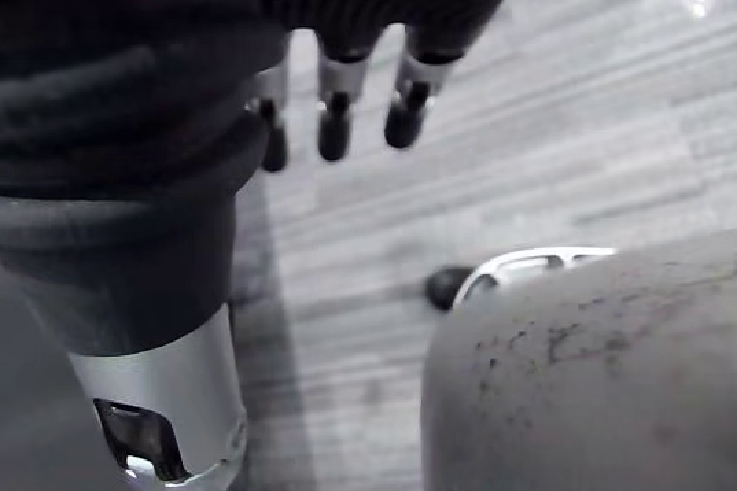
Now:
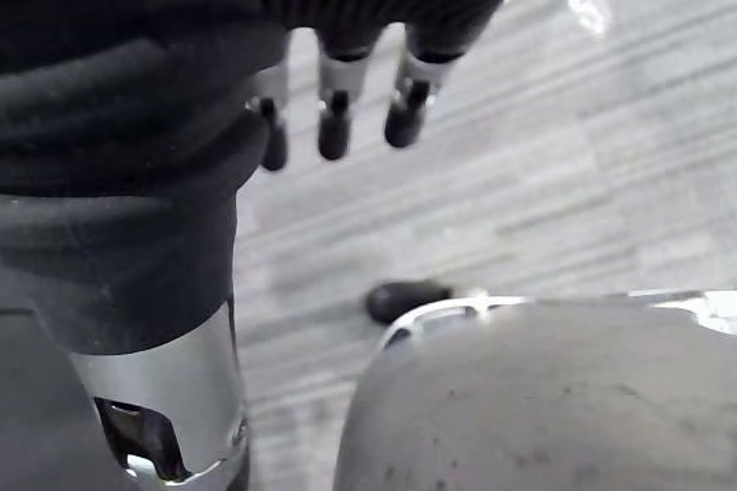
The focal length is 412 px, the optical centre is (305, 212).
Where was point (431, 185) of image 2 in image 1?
[503, 170]
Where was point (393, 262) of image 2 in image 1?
[457, 247]
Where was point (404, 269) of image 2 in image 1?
[468, 254]
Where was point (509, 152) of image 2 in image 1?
[592, 138]
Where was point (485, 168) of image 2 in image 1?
[564, 153]
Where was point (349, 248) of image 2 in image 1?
[411, 231]
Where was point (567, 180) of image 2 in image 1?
[656, 169]
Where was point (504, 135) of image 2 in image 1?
[587, 119]
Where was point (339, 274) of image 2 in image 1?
[399, 257]
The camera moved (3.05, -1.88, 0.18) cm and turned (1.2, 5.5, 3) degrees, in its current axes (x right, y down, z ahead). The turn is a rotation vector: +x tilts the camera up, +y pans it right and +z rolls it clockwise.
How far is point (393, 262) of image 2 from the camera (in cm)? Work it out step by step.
In image 1: (457, 247)
Lens distortion: small
Corrected for the turn = (457, 247) rotated by (-1.2, -5.5, -3) degrees = (415, 248)
Shift in x = 415 - 393 = 22 px
Pixels from centre = 415 - 305 = 110 px
Depth = (focal length × move right - pixels from centre × move ahead) / shift = (412 × 3.05 - 110 × 0.18) / 22 = (1256.6 - 19.8) / 22 = 1236.8 / 22 = 56.2 cm
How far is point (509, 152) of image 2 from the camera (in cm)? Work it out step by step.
In image 1: (592, 138)
Lens distortion: small
Corrected for the turn = (592, 138) rotated by (-1.2, -5.5, -3) degrees = (532, 138)
Shift in x = 532 - 509 = 23 px
Pixels from centre = 532 - 305 = 227 px
Depth = (focal length × move right - pixels from centre × move ahead) / shift = (412 × 3.05 - 227 × 0.18) / 23 = (1256.6 - 40.86) / 23 = 1215.74 / 23 = 52.9 cm
